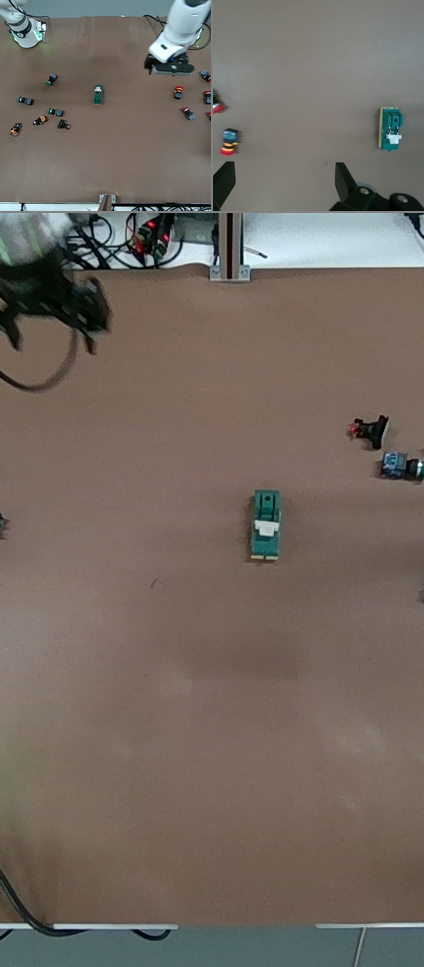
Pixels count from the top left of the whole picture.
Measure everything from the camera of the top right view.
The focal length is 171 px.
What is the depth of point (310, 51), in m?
0.494
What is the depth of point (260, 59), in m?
0.500
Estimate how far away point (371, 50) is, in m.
0.490
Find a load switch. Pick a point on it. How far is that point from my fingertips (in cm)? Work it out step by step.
Where the fingertips would meet: pixel (285, 171), depth ≈ 16.4 cm
Load switch: pixel (390, 128), depth ≈ 47.8 cm
Forward = object depth − fingertip depth = 47.8 − 16.4 = 31.4 cm
Right of the fingertips ≈ 27.9 cm
Down from the fingertips ≈ -0.2 cm
Straight-line distance = √(forward² + right² + down²) = √(31.4² + 27.9² + (-0.2)²) = 42.0 cm
